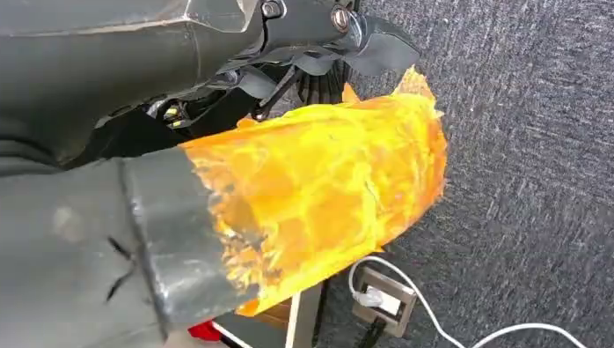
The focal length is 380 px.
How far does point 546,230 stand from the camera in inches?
22.06

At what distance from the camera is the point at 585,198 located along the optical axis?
20.61 inches

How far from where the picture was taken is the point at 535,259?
0.579 m

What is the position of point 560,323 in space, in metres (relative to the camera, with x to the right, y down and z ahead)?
(0.408, 0.241, 0.584)

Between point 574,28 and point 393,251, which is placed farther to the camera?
point 393,251

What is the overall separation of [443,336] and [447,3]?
58.1 centimetres

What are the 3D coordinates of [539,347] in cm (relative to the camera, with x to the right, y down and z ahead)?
(39.0, 29.1, 61.1)

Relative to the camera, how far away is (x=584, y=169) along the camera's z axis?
20.26 inches

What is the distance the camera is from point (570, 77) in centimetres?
49.5

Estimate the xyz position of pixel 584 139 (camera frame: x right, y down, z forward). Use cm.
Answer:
(38.9, -4.8, 50.5)

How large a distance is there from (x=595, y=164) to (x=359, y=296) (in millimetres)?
473

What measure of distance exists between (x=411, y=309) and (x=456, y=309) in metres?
0.087

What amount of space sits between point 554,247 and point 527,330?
0.161 meters

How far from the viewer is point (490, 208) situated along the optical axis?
0.594 metres

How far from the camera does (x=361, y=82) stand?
64.5cm

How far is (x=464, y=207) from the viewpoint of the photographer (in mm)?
615

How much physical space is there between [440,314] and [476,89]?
1.346ft

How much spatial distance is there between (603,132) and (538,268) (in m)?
0.227

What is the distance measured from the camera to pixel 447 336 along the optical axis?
0.694 meters

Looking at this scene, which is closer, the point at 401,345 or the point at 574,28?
the point at 574,28
